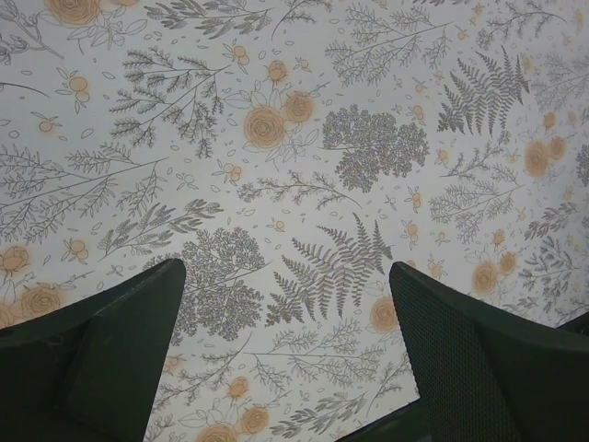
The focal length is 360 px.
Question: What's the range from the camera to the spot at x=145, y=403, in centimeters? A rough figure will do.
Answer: approx. 11 cm

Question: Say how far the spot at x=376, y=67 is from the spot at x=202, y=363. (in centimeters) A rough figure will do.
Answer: approx. 34 cm

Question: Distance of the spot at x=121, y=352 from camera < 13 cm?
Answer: yes

